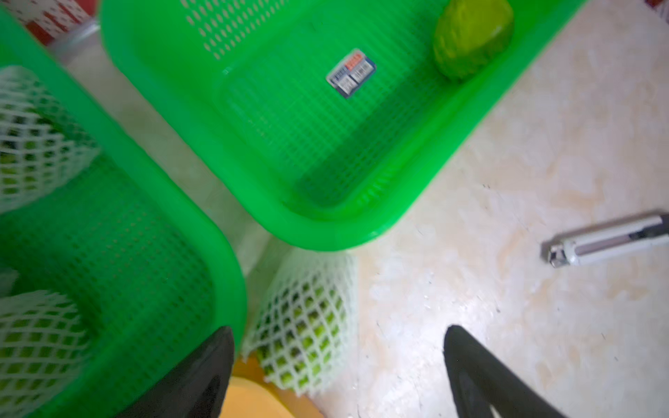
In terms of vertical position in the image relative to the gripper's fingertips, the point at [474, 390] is further down.
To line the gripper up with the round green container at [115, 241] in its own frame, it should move 214 mm left and 42 mm down.
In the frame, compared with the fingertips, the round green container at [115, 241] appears higher.
